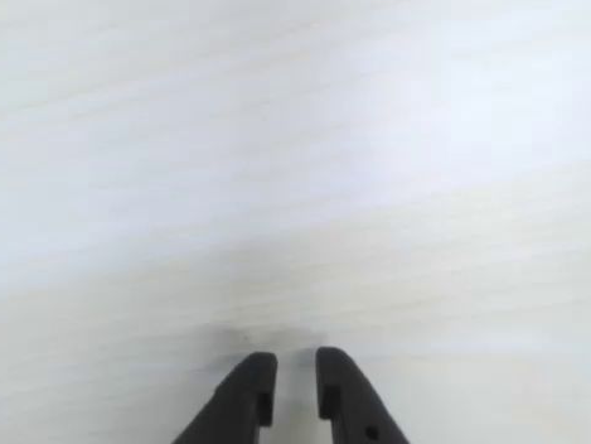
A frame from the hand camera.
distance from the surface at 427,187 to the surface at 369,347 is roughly five centimetres
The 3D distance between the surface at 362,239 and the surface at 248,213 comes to three centimetres.
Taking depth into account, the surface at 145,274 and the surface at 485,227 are ten centimetres apart.
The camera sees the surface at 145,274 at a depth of thirteen centimetres.
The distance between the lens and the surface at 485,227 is thirteen centimetres.
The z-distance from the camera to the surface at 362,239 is thirteen centimetres.
